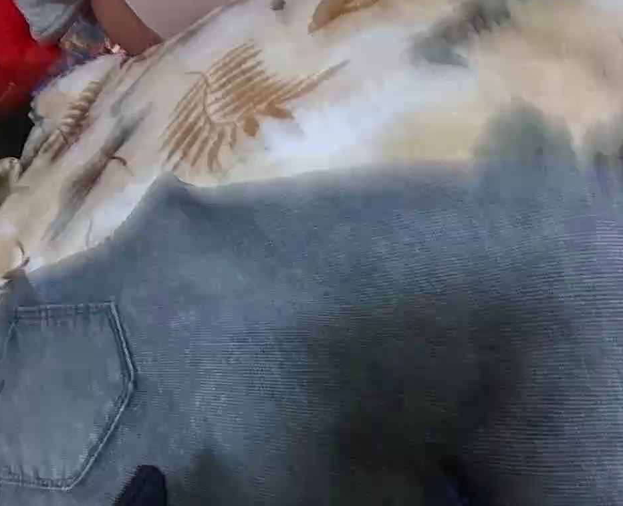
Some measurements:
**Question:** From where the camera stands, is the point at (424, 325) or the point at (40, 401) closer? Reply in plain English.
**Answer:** The point at (424, 325) sits closer.

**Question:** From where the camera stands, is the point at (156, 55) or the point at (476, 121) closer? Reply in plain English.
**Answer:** The point at (476, 121) sits closer.

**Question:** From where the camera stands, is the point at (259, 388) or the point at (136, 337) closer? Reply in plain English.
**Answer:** The point at (259, 388) sits closer.

